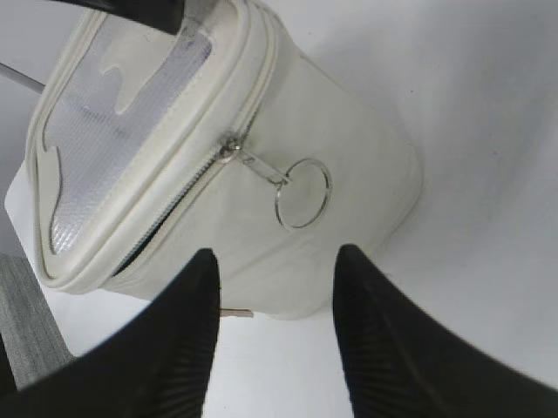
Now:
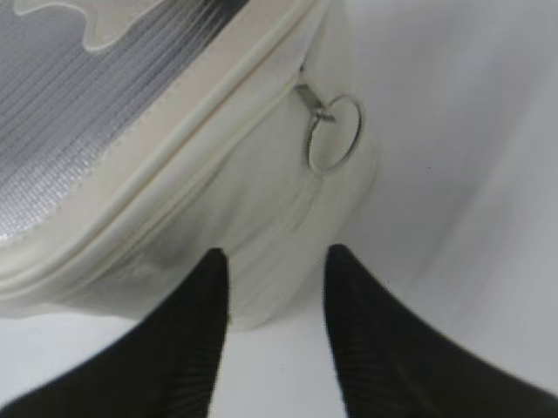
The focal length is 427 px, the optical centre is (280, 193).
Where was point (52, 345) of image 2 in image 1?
hidden
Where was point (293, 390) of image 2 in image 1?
hidden
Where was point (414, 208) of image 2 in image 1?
[474, 189]
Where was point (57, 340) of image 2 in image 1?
hidden
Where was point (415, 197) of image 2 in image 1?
[474, 178]
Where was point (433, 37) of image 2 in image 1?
[476, 20]
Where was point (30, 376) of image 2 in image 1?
hidden
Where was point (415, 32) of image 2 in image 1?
[457, 19]
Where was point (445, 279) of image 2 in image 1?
[513, 254]
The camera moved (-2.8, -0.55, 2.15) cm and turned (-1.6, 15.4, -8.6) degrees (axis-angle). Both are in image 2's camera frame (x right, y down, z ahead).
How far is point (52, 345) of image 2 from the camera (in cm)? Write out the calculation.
Same point in image 1: hidden, so can't triangulate
Estimated depth ≈ 24.2 cm
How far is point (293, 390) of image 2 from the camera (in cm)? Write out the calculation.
Same point in image 1: hidden, so can't triangulate
Estimated depth ≈ 18.7 cm
